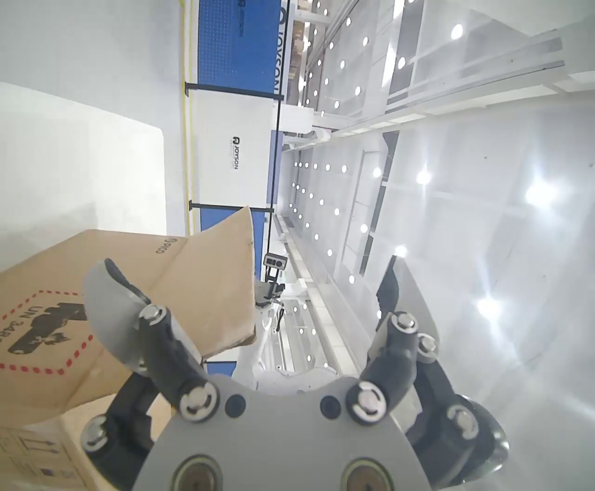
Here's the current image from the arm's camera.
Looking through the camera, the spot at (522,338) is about 303 cm away.
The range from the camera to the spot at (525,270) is 308 cm.
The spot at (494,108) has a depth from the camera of 347 cm.
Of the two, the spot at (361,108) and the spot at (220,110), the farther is the spot at (361,108).
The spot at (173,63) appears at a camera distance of 210 cm.
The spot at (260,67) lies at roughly 250 cm from the camera.
